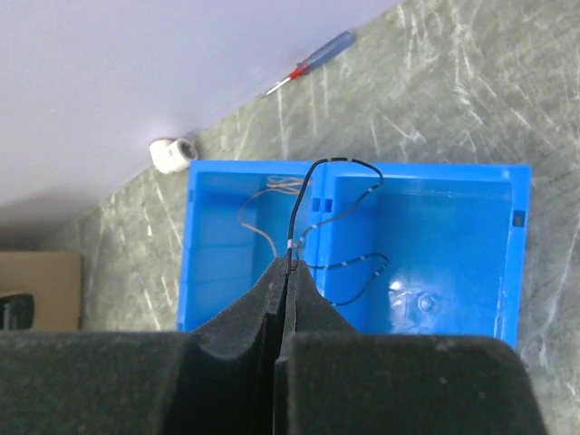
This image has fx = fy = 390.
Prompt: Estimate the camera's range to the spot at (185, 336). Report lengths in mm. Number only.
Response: 36

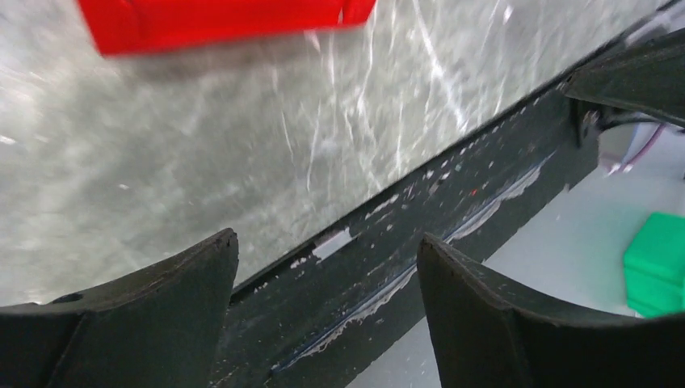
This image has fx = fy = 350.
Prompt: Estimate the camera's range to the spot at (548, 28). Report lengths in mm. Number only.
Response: 307

